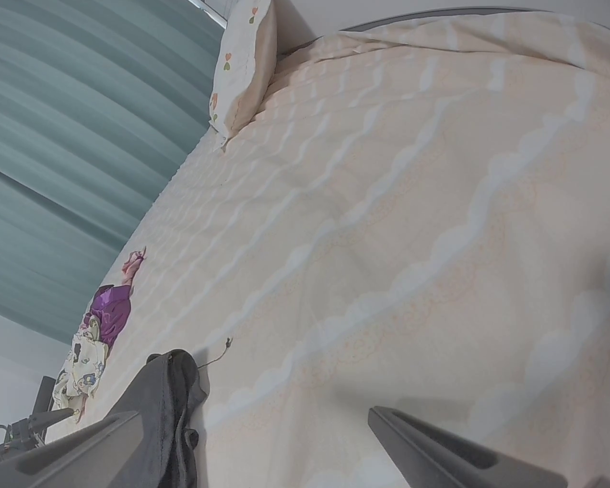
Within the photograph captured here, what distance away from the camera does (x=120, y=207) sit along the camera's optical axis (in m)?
1.455

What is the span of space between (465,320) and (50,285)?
271.1cm

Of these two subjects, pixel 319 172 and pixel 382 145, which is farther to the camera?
pixel 319 172

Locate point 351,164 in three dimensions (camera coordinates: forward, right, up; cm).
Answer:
(22.9, 4.3, 7.2)

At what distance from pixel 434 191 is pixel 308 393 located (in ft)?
0.475

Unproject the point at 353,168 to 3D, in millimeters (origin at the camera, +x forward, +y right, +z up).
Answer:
(223, 43, 67)

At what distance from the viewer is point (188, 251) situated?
0.384 metres

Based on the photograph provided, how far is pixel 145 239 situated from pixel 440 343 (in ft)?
3.032

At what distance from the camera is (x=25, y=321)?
150.5cm

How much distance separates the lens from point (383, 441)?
7.3cm

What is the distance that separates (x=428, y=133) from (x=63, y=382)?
2.802ft

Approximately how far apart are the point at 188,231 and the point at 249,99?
0.357 meters

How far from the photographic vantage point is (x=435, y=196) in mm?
153

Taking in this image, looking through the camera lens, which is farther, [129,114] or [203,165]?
[129,114]

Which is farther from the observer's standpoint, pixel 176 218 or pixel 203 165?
pixel 203 165

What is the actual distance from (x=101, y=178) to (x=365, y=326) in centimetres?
186.0

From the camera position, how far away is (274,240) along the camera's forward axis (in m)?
0.239

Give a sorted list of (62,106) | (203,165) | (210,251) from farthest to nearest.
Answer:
(62,106)
(203,165)
(210,251)

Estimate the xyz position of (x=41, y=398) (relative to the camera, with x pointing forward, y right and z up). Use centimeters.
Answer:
(126.0, -258.7, -145.9)

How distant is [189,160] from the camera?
0.979m

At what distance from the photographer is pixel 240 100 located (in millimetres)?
546

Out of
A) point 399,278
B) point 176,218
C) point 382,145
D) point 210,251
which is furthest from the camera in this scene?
point 176,218

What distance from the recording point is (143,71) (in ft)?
3.649
